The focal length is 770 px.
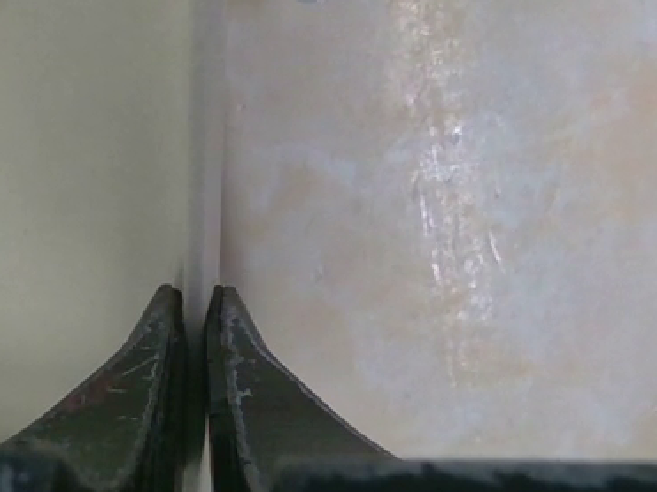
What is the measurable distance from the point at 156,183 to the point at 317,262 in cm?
5.1

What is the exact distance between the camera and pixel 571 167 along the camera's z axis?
0.602ft

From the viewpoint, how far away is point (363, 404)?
0.196 meters

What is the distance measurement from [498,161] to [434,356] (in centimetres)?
5.0

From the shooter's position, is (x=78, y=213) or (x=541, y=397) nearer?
(x=78, y=213)

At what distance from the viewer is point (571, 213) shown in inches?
7.35

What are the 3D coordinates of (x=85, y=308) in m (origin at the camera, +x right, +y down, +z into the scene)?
(-0.051, 0.013, 0.156)

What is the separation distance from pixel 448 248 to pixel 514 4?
57mm

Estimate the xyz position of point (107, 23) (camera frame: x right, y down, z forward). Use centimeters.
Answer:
(-4.1, -4.1, 13.7)

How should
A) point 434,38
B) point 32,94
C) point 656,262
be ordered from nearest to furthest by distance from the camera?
point 32,94, point 434,38, point 656,262

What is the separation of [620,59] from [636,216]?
3.7 centimetres

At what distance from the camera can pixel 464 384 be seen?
0.646 feet

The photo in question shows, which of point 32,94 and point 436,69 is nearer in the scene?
point 32,94

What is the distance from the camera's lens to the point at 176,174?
147 millimetres

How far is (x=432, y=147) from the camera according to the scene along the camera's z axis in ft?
0.587

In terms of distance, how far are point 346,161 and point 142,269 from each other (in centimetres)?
5.4

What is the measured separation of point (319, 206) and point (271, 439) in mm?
106

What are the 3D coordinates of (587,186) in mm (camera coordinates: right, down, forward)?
(58, -14, 185)

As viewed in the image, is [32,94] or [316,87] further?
[316,87]

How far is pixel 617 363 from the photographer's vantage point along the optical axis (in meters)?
0.199

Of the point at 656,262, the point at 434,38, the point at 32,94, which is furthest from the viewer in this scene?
the point at 656,262

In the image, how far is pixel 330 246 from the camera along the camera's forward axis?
18.3cm

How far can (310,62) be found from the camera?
17.1 cm
